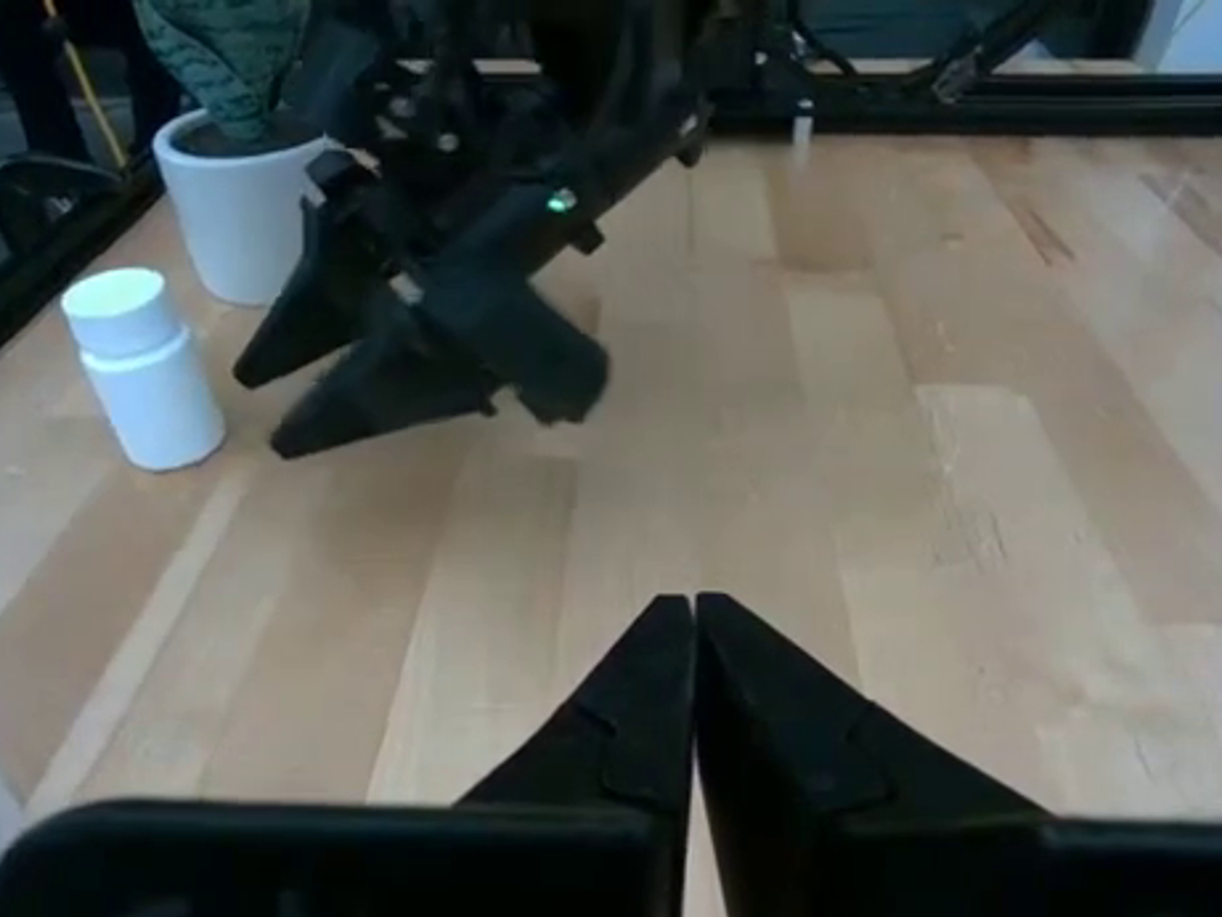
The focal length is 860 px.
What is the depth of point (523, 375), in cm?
27.3
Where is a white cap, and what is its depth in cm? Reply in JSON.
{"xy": [120, 316], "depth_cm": 29.8}
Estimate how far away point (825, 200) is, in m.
0.52
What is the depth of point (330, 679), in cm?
26.1
